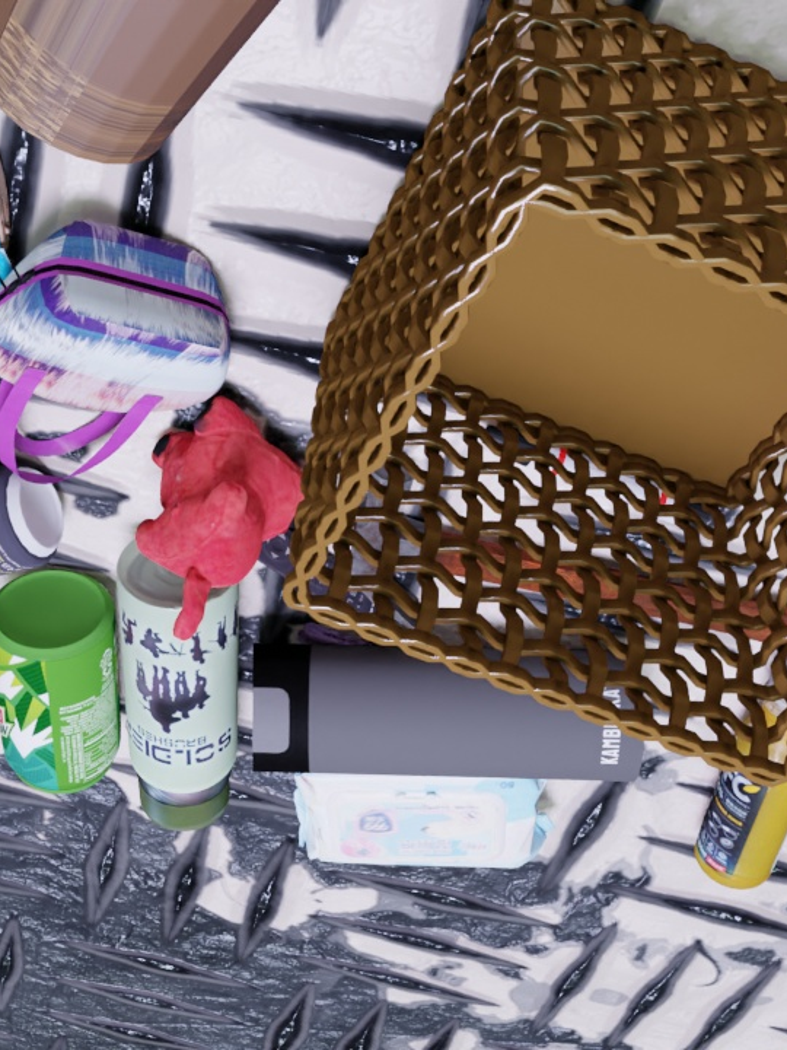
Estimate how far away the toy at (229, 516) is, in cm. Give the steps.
Edge pixels: (301, 486), (173, 628)
Physical size across the line of sight ≈ 10.8 cm
Size in the image = √((301 - 173)² + (628 - 486)²) = 191 px
Focal length ≈ 1340 px
Depth = focal length × physical size / size in the image = 1340 × 10.8 / 191 = 75.8 cm
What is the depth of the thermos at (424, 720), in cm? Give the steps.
Edge pixels: (254, 735), (643, 745)
Physical size across the line of sight ≈ 24.7 cm
Size in the image = √((643 - 254)² + (745 - 735)²) = 389 px
Depth = focal length × physical size / size in the image = 1340 × 24.7 / 389 = 85.1 cm
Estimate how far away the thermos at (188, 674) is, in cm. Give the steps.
Edge pixels: (176, 576), (176, 830)
Physical size across the line of sight ≈ 16.9 cm
Size in the image = 830 - 576 = 254 px
Depth = focal length × physical size / size in the image = 1340 × 16.9 / 254 = 89.2 cm
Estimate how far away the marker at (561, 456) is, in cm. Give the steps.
Edge pixels: (489, 433), (722, 519)
Physical size across the line of sight ≈ 14.0 cm
Size in the image = √((722 - 489)² + (519 - 433)²) = 248 px
Depth = focal length × physical size / size in the image = 1340 × 14.0 / 248 = 75.6 cm
